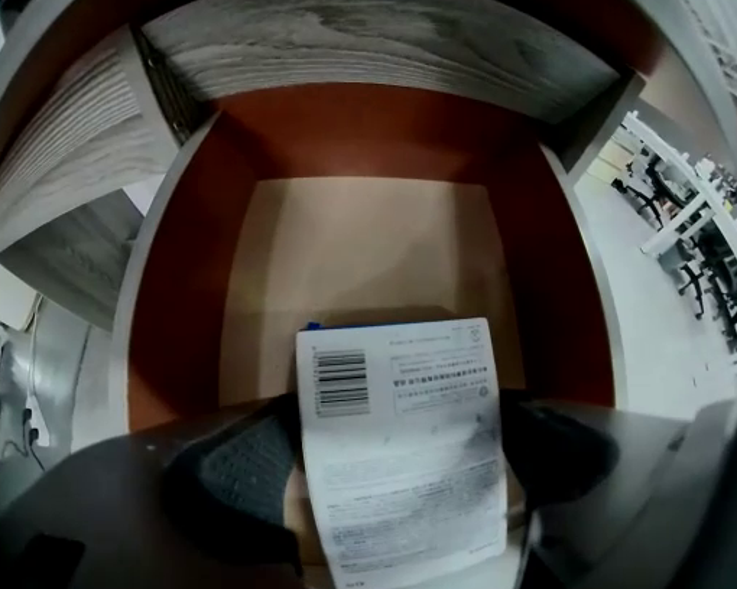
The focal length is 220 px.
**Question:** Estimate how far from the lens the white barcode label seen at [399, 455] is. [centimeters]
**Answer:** About 8.6 centimeters.

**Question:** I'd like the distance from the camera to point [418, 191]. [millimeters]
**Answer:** About 152 millimeters.

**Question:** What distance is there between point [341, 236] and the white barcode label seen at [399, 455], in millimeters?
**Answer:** About 128 millimeters.

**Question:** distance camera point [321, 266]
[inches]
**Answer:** About 5.3 inches.

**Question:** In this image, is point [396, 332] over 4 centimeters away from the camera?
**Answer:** Yes.

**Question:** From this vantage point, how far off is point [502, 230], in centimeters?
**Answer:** About 14.0 centimeters.

